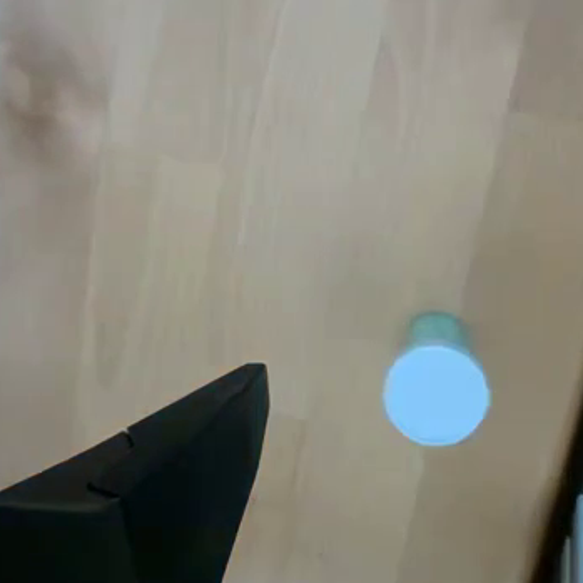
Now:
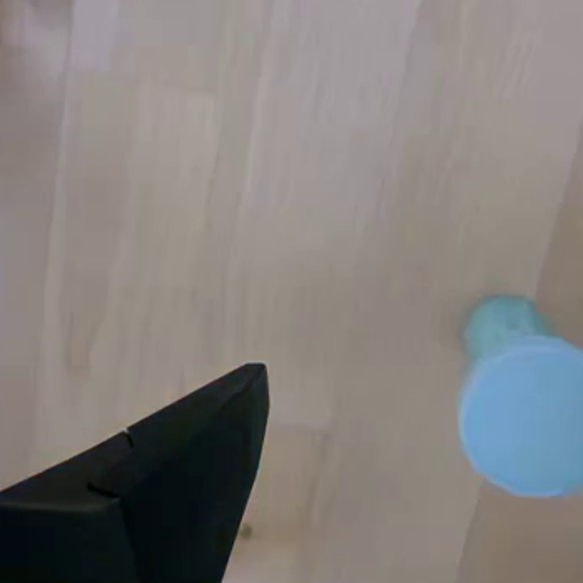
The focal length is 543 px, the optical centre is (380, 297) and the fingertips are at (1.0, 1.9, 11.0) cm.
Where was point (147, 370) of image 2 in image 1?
[164, 370]
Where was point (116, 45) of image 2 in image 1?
[141, 130]
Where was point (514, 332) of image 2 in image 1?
[441, 340]
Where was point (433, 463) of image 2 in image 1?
[386, 445]
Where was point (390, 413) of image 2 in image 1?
[352, 405]
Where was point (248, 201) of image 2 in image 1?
[242, 240]
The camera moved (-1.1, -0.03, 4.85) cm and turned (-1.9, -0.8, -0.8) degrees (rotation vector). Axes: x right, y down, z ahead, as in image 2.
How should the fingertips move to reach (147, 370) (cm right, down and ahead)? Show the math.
In image 1: (164, 370)
Lens distortion: small
Without the rotation = (164, 370) rotated by (1.9, 0.8, 0.8) degrees = (173, 348)
Shift in x = 173 - 147 = 26 px
Pixels from centre = 173 - 380 = -207 px
Depth = (focal length * move right - pixels from centre * move ahead) / shift = (543 * (-1.1) - (-207) * 4.85) / 26 = (-597.3 - (-1003.95)) / 26 = 406.65 / 26 = 15.6 cm
Right of the camera = (x - centre x) * depth / focal length = (147 - 380) * 15.6 / 543 = -6.7 cm
Down from the camera = (y - centre y) * depth / focal length = (370 - 297) * 15.6 / 543 = 2.1 cm
Offset = (right, down, depth) - fingertips = (-6.7, 2.1, 15.6) - (1.0, 1.9, 11.0) = (-7.7, 0.2, 4.6) cm
Between the fingers? no
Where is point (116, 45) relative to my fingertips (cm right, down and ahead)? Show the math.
In image 1: (141, 130)
Lens distortion: small
Without the rotation = (141, 130) rotated by (1.9, 0.8, 0.8) degrees = (150, 108)
Shift in y = 108 - 45 = 63 px
Pixels from centre = 108 - 297 = -189 px
Depth = (focal length * move down - pixels from centre * move ahead) / shift = (543 * (-0.03) - (-189) * 4.85) / 63 = (-16.29 - (-916.65)) / 63 = 900.36 / 63 = 14.3 cm
Right of the camera ≈ -7.1 cm
Down from the camera ≈ -6.7 cm
Offset = (right, down, depth) - fingertips = (-7.1, -6.7, 14.3) - (1.0, 1.9, 11.0) = (-8.1, -8.6, 3.3) cm
Between the fingers? no
